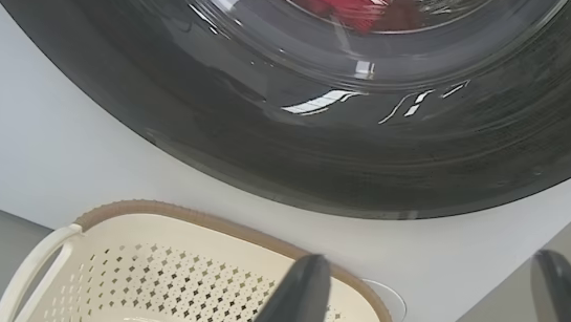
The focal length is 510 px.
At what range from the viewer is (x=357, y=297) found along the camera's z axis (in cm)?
51.3

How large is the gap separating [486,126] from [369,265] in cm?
22.2

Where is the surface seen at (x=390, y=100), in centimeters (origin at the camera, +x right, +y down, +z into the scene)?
(7.6, -4.4, 37.6)

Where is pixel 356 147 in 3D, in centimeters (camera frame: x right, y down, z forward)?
(5.2, -1.0, 38.1)

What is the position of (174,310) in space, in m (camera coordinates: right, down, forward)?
(-0.115, 0.160, 0.575)

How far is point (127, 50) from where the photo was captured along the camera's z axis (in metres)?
0.387

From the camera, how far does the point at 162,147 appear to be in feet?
1.437

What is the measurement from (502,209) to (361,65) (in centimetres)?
17.9

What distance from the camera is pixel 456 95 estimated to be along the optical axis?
1.184 feet

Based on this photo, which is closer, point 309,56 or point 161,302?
point 309,56

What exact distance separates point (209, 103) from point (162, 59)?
0.131 feet

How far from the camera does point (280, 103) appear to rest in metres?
0.391

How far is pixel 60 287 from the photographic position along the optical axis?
459mm

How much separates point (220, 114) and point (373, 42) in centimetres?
13.6

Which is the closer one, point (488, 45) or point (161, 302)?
point (488, 45)

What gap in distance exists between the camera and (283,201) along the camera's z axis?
435 mm

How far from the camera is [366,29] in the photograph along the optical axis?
1.459 feet

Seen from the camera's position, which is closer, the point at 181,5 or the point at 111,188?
the point at 181,5

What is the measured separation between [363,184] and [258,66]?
0.369 ft

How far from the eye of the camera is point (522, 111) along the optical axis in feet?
1.113

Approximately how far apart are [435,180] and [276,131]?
12.3 centimetres
